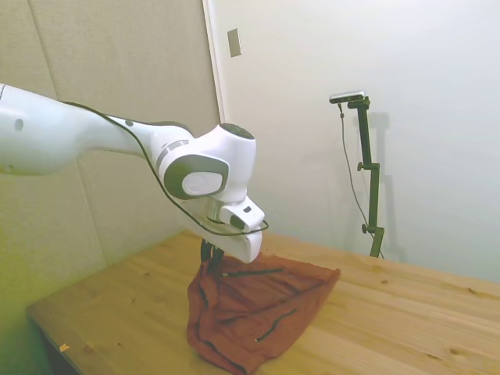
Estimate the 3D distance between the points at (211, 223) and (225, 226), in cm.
3.6
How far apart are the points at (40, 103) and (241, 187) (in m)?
0.331
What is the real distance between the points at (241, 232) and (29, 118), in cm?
37.6
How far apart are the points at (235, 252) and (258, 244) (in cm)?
5.2
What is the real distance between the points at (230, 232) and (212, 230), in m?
0.044
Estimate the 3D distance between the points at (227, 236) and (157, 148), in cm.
22.3
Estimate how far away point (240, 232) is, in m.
0.593
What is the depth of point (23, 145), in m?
0.359
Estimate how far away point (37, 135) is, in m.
0.365
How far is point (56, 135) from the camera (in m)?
0.381
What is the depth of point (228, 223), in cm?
59.1
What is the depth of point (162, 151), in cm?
52.9
